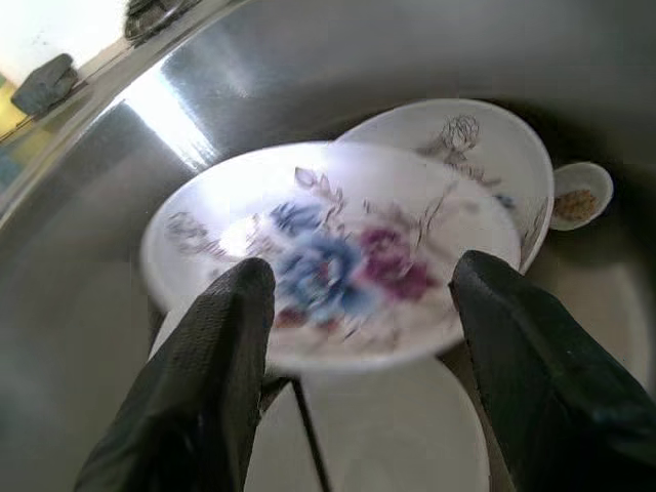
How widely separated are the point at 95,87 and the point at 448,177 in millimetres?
296

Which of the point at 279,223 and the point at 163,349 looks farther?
the point at 279,223

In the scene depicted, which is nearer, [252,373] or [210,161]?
[252,373]

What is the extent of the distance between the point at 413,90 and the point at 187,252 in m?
0.192

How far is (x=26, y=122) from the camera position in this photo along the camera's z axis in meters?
0.360

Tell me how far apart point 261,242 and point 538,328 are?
0.701 ft

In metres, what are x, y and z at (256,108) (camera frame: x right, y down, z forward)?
(-0.057, -0.106, 0.329)

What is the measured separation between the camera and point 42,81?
355 mm

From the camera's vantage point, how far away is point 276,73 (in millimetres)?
316

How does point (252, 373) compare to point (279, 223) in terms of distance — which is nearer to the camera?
point (252, 373)

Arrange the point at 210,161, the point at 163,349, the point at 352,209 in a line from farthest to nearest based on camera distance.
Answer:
the point at 210,161
the point at 352,209
the point at 163,349

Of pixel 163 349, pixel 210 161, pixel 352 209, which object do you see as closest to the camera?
pixel 163 349

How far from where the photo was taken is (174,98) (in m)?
0.320

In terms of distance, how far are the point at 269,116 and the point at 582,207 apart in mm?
230

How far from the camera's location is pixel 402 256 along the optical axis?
237 mm

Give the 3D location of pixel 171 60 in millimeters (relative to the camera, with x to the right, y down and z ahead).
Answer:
(-118, -136, 311)

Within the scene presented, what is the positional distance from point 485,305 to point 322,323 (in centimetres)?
13.7

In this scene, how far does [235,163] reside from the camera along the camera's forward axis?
0.304m

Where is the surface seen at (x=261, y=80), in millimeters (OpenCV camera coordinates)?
(-51, -125, 320)

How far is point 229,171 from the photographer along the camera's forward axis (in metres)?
0.302

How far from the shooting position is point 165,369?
0.203 ft

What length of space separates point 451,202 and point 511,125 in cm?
5.9

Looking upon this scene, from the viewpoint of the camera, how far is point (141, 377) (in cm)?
6.2
